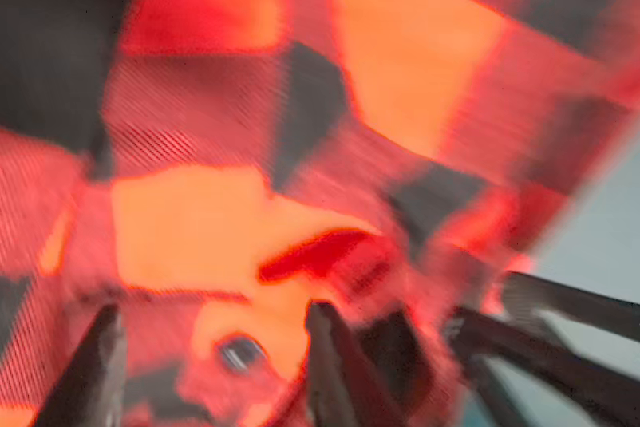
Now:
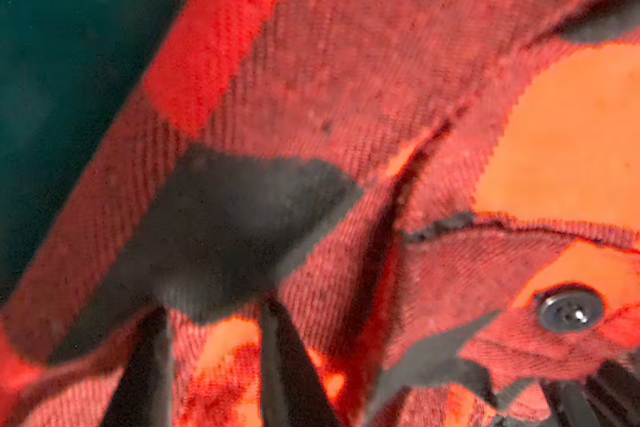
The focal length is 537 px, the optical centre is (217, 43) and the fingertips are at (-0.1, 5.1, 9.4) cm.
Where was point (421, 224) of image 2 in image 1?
[87, 301]
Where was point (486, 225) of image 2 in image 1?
[135, 295]
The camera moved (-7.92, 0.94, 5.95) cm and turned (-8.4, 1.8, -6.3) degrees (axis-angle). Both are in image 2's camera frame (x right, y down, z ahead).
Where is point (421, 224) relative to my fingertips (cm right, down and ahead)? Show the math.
In image 1: (87, 301)
Lens distortion: small
Without the rotation = (87, 301) rotated by (8.4, -1.8, 6.3) degrees = (54, 196)
Parallax in x = 54 − 421 = -367 px
Pixels from centre = 54 − 217 = -163 px
Depth = (focal length × move right − pixels from centre × move ahead) / parallax = (537 × (-7.92) − (-163) × 5.95) / (-367) = (-4253.04 − (-969.85)) / (-367) = -3283.19 / (-367) = 8.9 cm
Right of the camera ≈ 3.4 cm
Down from the camera ≈ 2.8 cm
From the fingertips = (right, down, depth) − fingertips = (3.4, 2.8, 8.9) − (-0.1, 5.1, 9.4) = (3.5, -2.3, -0.5) cm
Is that point where the fingertips would close? no
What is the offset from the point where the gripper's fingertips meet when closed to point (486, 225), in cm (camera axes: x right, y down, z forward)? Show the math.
In image 1: (135, 295)
Lens distortion: small
Without the rotation = (135, 295) rotated by (8.4, -1.8, 6.3) degrees = (101, 195)
Parallax in x = 101 − 486 = -385 px
Pixels from centre = 101 − 217 = -116 px
Depth = (focal length × move right − pixels from centre × move ahead) / parallax = (537 × (-7.92) − (-116) × 5.95) / (-385) = (-4253.04 − (-690.2)) / (-385) = -3562.84 / (-385) = 9.3 cm
Right of the camera ≈ 4.6 cm
Down from the camera ≈ 2.9 cm
From the fingertips = (right, down, depth) − fingertips = (4.6, 2.9, 9.3) − (-0.1, 5.1, 9.4) = (4.7, -2.2, -0.1) cm
Is that point where the fingertips would close? no
